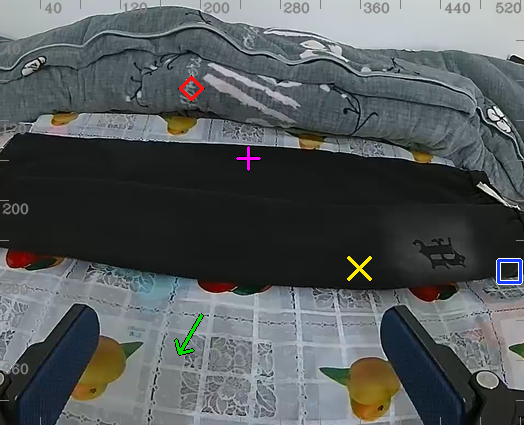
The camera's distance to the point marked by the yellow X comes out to 14.4 inches.
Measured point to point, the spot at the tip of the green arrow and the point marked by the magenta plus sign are 13.9 inches apart.
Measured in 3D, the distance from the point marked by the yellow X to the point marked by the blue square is 9.5 inches.
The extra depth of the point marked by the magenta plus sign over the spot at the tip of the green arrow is 10.9 inches.
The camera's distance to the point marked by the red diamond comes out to 22.5 inches.
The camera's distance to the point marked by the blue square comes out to 14.9 inches.
